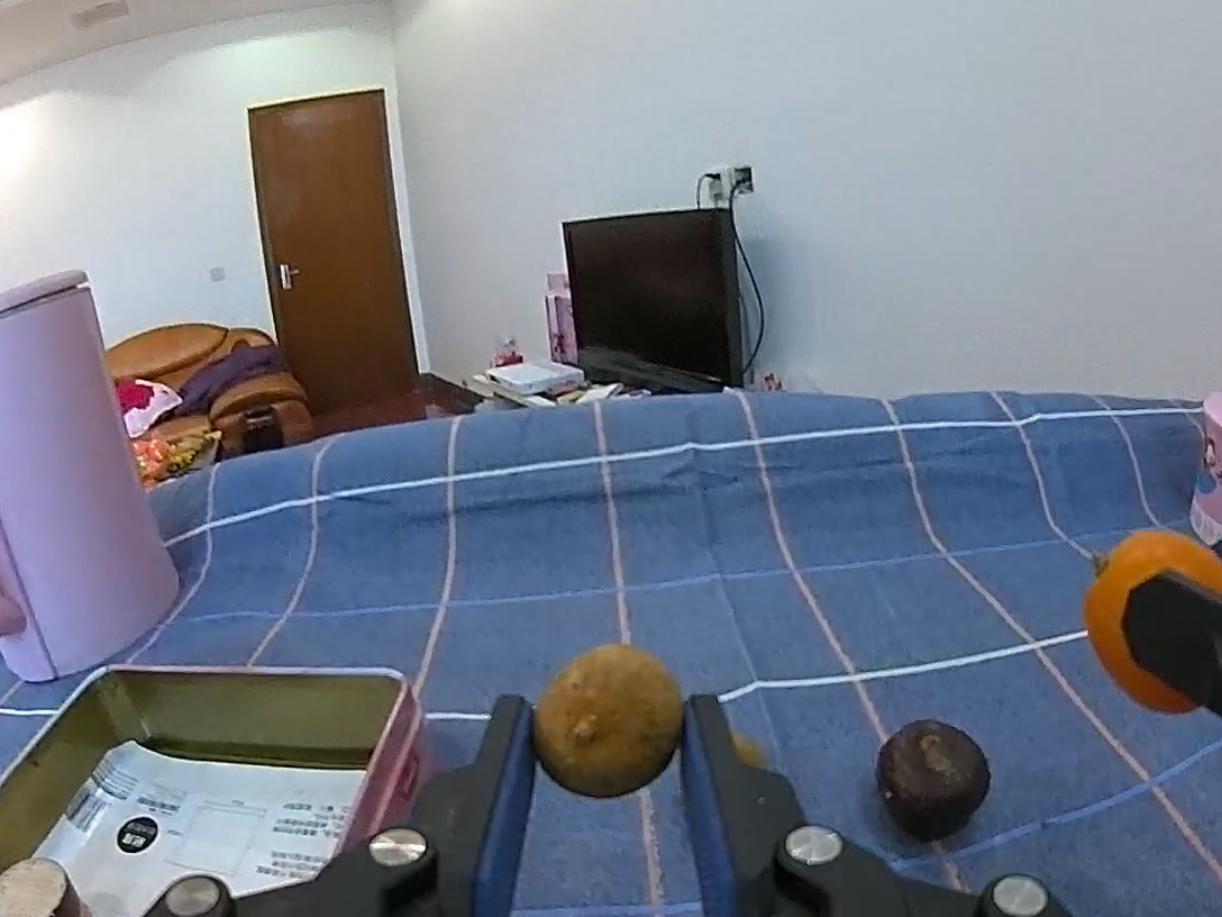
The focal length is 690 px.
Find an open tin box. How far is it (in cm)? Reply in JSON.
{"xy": [254, 707], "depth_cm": 22.4}
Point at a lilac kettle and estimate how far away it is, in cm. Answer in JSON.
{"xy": [29, 472], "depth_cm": 26.3}
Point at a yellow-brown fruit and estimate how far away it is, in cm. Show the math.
Position in the image: (610, 725)
Edges: (608, 645), (608, 798)
Span in pixels = 798 − 645 = 153 px
Actual span ≈ 2.6 cm
Depth = focal length × actual span / span in pixels = 690 × 2.6 / 153 = 11.7 cm
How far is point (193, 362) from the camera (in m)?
3.076
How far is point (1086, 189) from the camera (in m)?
0.829
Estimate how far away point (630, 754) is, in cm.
10.7
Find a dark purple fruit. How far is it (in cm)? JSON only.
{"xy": [932, 777], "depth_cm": 18.1}
